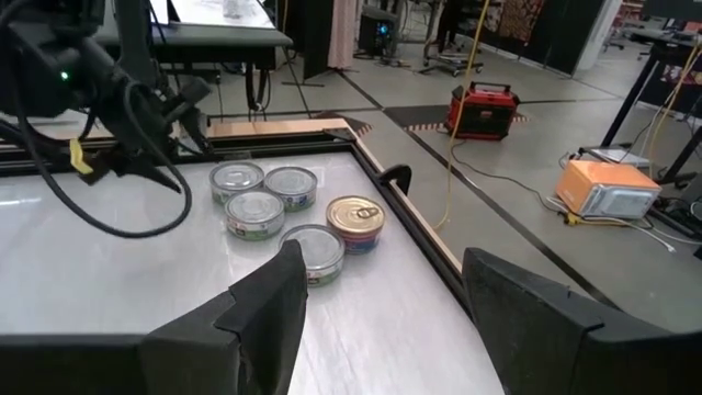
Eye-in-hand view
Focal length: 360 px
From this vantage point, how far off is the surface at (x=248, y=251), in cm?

roughly 49 cm

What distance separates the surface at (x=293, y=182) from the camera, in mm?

roughly 581 mm

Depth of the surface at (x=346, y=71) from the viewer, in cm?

roughly 419 cm

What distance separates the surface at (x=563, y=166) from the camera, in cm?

roughly 276 cm

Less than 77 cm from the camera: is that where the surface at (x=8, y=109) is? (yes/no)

yes

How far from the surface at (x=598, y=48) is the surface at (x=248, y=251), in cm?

roughly 612 cm

